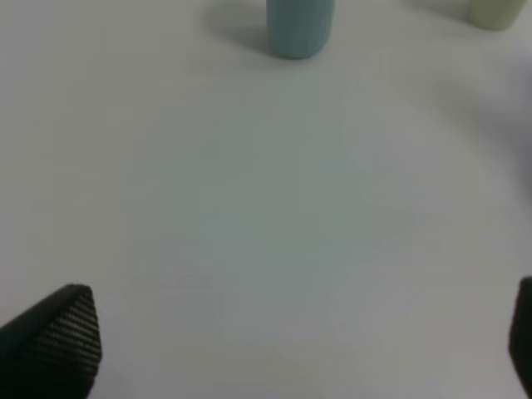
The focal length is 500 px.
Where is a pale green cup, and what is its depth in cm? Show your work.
Location: (499, 12)
Endpoints: (465, 15), (518, 15)
Apparent size = 518 − 465 = 53 px
Real size ≈ 5.0 cm
Distance = focal length × real size ÷ apparent size = 500 × 5.0 ÷ 53 = 47.2 cm
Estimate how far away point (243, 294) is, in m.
0.330
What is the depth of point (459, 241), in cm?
35.5
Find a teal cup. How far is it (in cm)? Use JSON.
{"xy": [299, 25], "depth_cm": 44.2}
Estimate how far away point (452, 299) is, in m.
0.327
